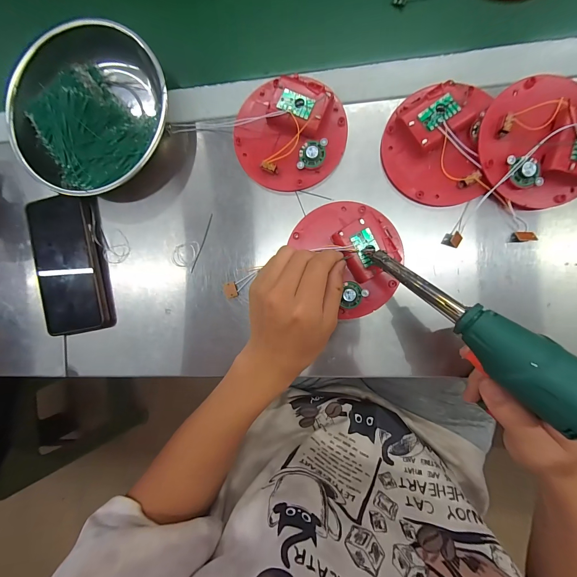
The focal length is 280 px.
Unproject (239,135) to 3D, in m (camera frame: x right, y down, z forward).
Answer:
(-0.055, -0.173, 0.314)

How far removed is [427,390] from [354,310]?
191mm

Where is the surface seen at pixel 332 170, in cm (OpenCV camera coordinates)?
(4.8, -13.0, 30.6)

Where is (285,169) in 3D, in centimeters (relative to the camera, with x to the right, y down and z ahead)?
(-0.4, -13.0, 30.5)

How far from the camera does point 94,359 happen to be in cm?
35.0

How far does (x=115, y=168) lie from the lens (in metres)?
0.32

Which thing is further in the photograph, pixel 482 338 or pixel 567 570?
pixel 567 570

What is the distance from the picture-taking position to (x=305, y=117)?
29.0 centimetres

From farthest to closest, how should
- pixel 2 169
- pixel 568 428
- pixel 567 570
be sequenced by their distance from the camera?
pixel 2 169 → pixel 567 570 → pixel 568 428

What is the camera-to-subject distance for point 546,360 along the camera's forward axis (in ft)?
0.56

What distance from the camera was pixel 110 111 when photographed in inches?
12.32

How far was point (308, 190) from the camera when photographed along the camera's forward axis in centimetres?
31.5

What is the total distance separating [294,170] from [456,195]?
169 mm

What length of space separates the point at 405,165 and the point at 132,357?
37.7 centimetres

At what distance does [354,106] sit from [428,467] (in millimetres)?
414

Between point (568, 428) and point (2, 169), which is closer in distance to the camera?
point (568, 428)

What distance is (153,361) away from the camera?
33.5 centimetres

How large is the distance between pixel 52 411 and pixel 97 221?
1264 mm

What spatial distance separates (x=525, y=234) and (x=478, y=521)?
29.3 cm

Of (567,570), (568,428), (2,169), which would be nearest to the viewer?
(568,428)

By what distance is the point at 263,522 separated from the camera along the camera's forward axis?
25.9 cm

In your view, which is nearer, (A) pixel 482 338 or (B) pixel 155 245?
(A) pixel 482 338

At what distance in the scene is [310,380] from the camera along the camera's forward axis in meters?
0.45
